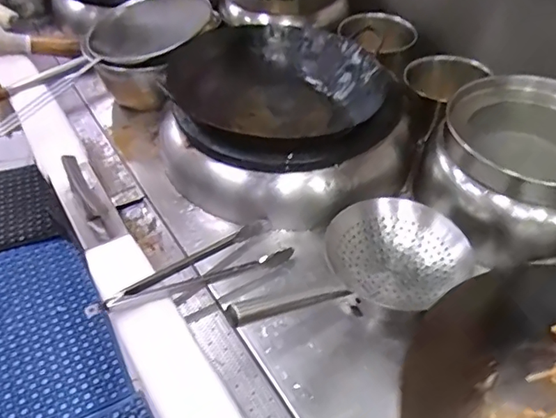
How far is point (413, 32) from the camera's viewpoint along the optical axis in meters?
1.235

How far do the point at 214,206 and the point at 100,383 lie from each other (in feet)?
2.833

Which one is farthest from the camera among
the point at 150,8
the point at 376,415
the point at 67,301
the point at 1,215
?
the point at 1,215

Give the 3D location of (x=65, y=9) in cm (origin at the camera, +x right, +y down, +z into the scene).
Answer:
(-61.8, -58.0, 145.8)

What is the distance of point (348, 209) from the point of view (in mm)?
888

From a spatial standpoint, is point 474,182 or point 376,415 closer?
point 376,415

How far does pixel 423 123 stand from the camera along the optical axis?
3.629ft

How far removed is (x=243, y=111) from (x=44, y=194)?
150.3 cm

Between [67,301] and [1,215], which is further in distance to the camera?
[1,215]

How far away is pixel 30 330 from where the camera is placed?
68.51 inches

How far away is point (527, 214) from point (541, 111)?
0.198m

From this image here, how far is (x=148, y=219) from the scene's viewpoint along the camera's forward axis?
3.303 feet

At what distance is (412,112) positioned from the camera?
3.508 ft

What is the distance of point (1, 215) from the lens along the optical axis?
2215mm

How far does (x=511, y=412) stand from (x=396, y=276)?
304 mm

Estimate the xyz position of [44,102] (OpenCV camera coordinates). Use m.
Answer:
(-0.486, -0.221, 1.045)

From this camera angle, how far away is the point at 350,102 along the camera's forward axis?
108.6 centimetres

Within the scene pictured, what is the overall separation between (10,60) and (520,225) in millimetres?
1367

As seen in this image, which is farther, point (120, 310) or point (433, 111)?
point (433, 111)

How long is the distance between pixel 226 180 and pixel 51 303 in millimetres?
1155

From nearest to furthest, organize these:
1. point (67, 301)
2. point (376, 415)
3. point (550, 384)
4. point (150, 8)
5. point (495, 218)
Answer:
point (550, 384) < point (376, 415) < point (495, 218) < point (150, 8) < point (67, 301)

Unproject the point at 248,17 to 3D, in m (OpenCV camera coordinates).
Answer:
(-0.081, -0.521, 1.368)

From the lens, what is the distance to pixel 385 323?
31.41 inches
